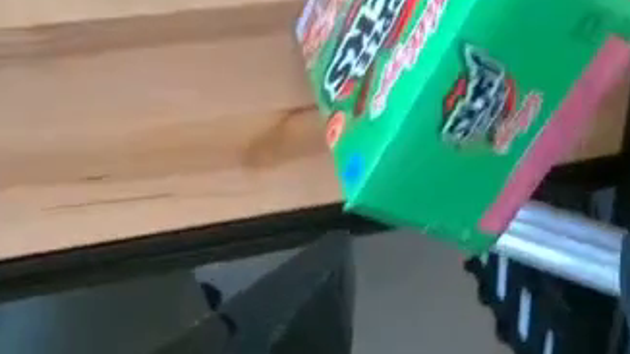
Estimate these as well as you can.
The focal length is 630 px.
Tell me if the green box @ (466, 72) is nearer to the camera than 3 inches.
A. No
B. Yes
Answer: A
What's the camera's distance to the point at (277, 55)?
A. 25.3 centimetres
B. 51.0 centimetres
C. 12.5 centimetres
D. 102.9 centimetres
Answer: A
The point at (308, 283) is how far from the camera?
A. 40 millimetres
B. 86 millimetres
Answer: B
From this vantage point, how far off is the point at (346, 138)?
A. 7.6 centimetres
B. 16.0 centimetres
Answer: B
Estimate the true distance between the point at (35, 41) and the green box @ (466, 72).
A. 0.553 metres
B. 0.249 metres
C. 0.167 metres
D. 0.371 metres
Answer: C
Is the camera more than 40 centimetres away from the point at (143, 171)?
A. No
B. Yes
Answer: A
